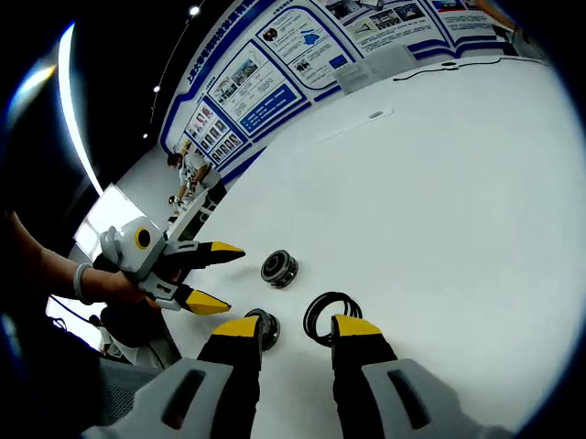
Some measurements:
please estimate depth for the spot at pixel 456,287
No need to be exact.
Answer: In camera coordinates, the spot at pixel 456,287 has a depth of 10 cm.
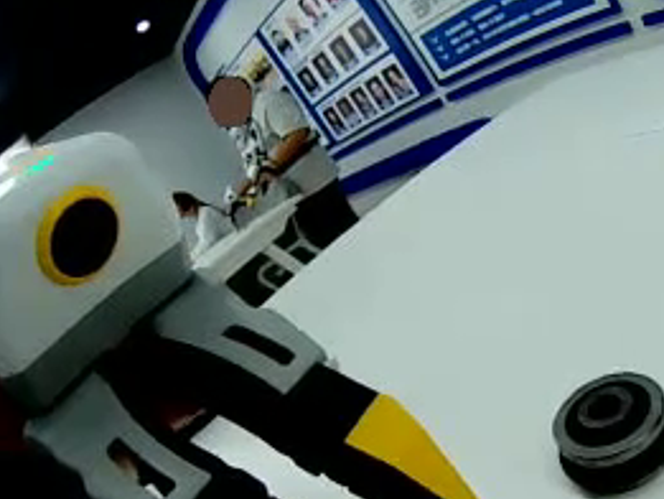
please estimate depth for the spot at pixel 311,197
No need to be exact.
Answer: In camera coordinates, the spot at pixel 311,197 has a depth of 250 cm.
